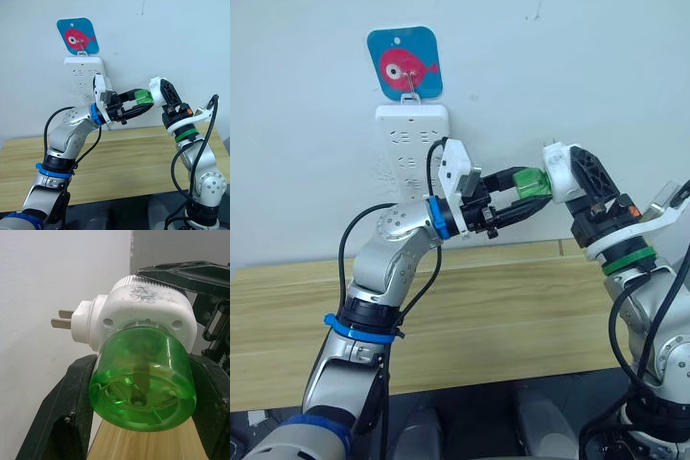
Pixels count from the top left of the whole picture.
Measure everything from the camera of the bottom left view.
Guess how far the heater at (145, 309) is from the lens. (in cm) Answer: Roughly 8.3 cm
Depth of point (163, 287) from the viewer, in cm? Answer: Roughly 9.3 cm
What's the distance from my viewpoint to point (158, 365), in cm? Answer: Roughly 6.7 cm
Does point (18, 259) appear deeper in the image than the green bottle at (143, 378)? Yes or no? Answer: Yes
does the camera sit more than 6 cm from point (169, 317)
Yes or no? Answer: Yes
